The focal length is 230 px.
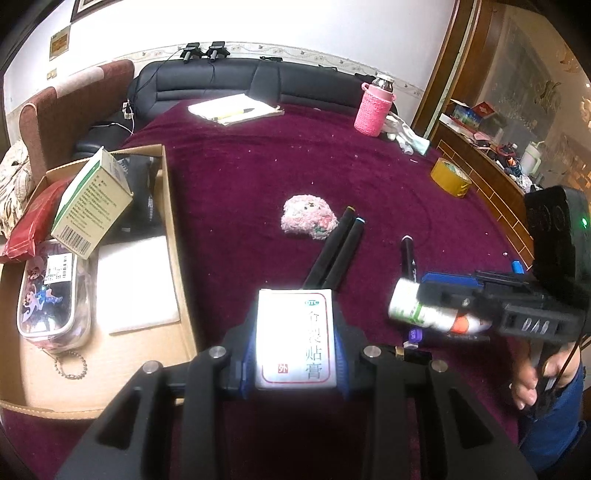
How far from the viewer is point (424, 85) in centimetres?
135.0

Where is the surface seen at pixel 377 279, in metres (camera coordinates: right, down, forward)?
(0.088, 0.033, 0.230)

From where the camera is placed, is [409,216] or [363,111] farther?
[363,111]

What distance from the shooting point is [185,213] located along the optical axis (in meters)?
0.23

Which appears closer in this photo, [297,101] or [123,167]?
[123,167]

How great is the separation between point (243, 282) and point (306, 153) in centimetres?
28.9

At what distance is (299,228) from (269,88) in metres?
1.36

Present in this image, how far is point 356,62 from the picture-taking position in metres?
1.24

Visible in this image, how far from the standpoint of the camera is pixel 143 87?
0.94 meters

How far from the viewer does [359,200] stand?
32.1cm

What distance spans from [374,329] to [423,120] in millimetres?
1876

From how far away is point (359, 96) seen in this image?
130.3 centimetres

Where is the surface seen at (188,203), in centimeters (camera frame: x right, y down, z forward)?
(-12.7, -5.4, 24.5)

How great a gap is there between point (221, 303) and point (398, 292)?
0.15 metres

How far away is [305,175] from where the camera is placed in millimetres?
334

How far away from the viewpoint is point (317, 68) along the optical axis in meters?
1.19

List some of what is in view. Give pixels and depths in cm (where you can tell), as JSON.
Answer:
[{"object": "green-and-white carton", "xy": [92, 203]}, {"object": "flat white box", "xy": [296, 340], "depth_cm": 9.3}, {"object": "pink fluffy toy", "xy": [308, 218], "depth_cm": 23.5}, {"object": "cardboard box", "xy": [168, 222], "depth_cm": 17.9}, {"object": "purple cloth", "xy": [259, 166], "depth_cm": 32.5}, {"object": "clear pouch", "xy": [52, 295]}]

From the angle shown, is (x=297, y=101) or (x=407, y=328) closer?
(x=407, y=328)
